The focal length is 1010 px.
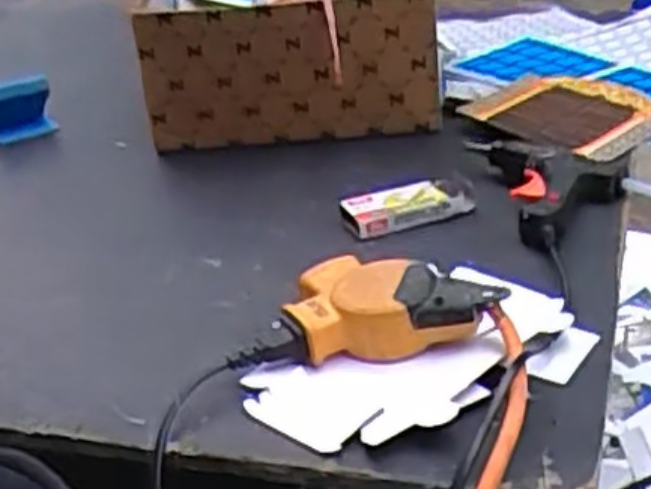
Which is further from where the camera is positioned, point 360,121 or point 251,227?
point 360,121

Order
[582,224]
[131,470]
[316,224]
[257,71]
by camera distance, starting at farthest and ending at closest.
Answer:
[257,71] → [316,224] → [582,224] → [131,470]

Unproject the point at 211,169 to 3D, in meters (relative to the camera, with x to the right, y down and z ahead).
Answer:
(-0.090, -0.059, 0.811)

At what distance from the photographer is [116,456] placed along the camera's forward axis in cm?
49.5

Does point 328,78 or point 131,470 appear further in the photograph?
point 328,78

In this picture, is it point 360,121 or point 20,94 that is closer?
point 360,121

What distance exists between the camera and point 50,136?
91.5cm

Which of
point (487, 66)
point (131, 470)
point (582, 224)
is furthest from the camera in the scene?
point (487, 66)

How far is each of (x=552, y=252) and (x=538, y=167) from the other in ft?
0.34

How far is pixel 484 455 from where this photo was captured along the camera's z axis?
1.453 ft

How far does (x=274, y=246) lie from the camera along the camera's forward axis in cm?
68.6

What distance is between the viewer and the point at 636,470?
113.8cm

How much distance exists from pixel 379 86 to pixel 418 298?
318mm

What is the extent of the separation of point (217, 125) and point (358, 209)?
18.7 centimetres

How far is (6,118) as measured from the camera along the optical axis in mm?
955

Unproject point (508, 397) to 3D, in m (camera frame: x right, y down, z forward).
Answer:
(0.084, 0.070, 0.451)

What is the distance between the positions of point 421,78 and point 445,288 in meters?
0.32

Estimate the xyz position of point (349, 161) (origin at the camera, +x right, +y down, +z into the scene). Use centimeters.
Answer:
(1.9, -6.2, 76.7)

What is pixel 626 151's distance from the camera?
752mm

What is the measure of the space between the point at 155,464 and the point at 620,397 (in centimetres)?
87.0

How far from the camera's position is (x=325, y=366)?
1.714 ft

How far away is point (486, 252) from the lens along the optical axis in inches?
25.15

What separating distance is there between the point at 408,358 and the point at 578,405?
92 millimetres
